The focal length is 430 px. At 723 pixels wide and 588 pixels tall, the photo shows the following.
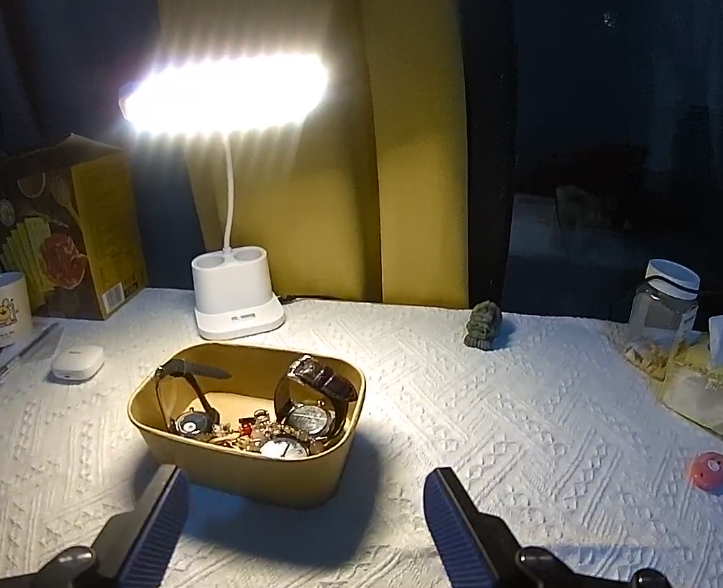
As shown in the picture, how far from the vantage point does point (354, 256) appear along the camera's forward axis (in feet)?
1.766

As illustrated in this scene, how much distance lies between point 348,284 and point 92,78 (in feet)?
1.547

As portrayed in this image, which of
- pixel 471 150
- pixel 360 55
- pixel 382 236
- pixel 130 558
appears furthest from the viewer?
pixel 382 236

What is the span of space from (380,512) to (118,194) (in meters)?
0.509

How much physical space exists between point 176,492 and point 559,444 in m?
0.308

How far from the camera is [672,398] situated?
336 millimetres

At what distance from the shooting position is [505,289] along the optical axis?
563 mm

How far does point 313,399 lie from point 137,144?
44.0 cm

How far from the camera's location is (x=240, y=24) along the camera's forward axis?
1.311ft

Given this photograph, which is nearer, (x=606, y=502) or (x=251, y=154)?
(x=606, y=502)

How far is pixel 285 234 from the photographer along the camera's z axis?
0.524 meters

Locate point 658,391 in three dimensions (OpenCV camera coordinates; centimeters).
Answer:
(31.6, 8.5, 36.4)

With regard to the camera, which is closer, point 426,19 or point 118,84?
point 426,19

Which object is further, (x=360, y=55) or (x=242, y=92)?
(x=360, y=55)

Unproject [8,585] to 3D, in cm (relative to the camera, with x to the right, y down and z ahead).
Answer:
(-6.8, 5.5, 4.7)

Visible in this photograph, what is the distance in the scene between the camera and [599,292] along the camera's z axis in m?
0.529

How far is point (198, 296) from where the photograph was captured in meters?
0.486

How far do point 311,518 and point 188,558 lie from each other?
8.5cm

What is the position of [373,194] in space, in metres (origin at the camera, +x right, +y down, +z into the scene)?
(0.016, -0.120, 0.505)

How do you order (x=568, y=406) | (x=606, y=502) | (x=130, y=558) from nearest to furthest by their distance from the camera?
1. (x=130, y=558)
2. (x=606, y=502)
3. (x=568, y=406)

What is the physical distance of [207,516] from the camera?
24.5 centimetres

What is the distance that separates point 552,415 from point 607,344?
171 millimetres

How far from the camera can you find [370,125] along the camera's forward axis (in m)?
0.463
